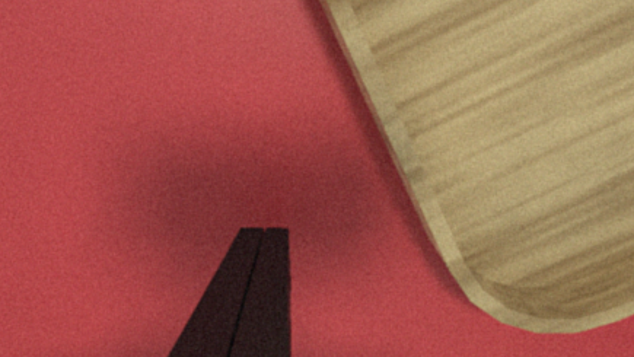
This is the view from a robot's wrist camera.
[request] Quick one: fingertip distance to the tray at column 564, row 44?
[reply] The tray at column 564, row 44 is 3 inches away.
